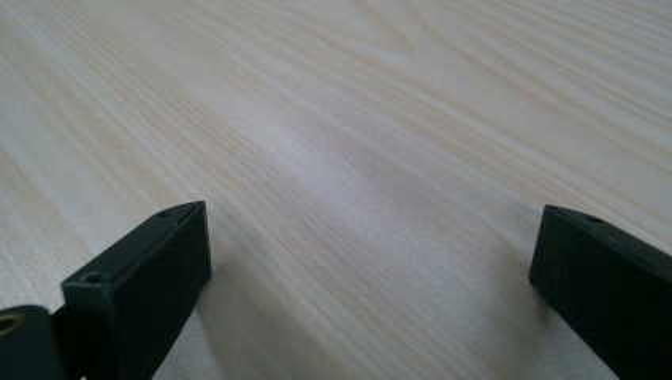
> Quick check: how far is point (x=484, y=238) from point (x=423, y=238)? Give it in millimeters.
18 millimeters.
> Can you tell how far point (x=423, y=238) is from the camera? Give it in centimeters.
10.4 centimeters.
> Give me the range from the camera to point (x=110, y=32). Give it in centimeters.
14.6 centimeters.
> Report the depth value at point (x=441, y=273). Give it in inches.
3.9 inches.
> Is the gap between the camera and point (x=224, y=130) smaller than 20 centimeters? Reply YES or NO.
YES.
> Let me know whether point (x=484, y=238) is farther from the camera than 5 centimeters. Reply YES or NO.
YES.
